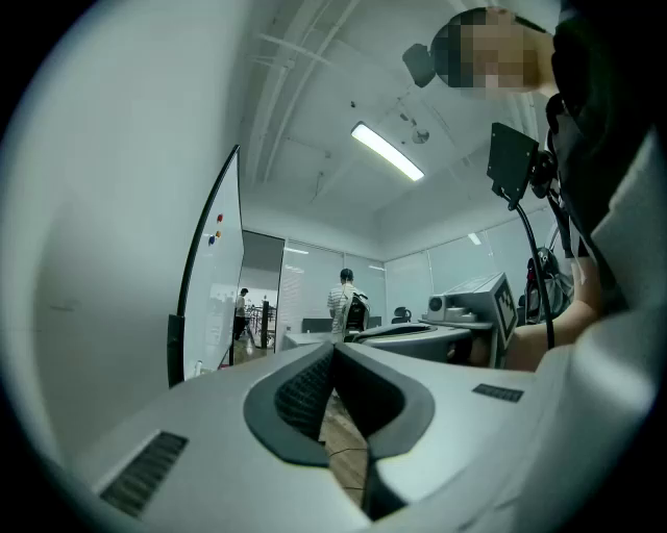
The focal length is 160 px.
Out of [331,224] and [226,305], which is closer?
[226,305]

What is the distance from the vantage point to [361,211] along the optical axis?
365.0cm

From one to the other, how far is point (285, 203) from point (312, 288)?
5.268 feet

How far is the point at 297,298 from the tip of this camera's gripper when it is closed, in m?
2.47

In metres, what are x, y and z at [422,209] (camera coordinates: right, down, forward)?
(1.934, -1.177, 2.951)

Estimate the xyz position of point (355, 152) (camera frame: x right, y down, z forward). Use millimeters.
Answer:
(358, -1629, 1967)

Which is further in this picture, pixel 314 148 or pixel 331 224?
pixel 331 224

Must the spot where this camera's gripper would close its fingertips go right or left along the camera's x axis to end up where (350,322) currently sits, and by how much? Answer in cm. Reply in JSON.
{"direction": "right", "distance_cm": 19.2}

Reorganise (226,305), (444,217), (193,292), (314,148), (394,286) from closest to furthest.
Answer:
(193,292) → (226,305) → (314,148) → (444,217) → (394,286)

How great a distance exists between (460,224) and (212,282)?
3418 mm

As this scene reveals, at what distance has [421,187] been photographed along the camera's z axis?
297.2 centimetres

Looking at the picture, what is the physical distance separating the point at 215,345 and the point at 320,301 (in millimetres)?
2114

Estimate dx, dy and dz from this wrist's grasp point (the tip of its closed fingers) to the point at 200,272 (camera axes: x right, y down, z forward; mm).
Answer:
(-370, -34, 253)

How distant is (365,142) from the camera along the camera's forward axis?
134.5cm

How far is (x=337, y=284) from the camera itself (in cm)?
290.1

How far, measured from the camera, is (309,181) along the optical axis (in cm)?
278.3

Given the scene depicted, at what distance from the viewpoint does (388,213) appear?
369.2cm

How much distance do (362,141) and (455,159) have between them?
6.727 feet

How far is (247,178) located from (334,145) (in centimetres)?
157.9

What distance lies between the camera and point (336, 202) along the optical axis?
10.833ft

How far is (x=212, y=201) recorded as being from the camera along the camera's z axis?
1.105ft

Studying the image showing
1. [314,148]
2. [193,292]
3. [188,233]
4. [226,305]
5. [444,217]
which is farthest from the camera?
[444,217]

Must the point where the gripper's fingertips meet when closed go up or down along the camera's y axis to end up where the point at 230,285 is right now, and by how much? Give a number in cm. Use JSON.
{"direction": "down", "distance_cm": 8.0}

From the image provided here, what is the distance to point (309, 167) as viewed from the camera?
7.999 feet

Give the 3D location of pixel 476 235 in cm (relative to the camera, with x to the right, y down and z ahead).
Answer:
(249.1, -50.5, 209.8)

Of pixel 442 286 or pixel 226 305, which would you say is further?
pixel 442 286

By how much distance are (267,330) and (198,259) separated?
390.0 cm
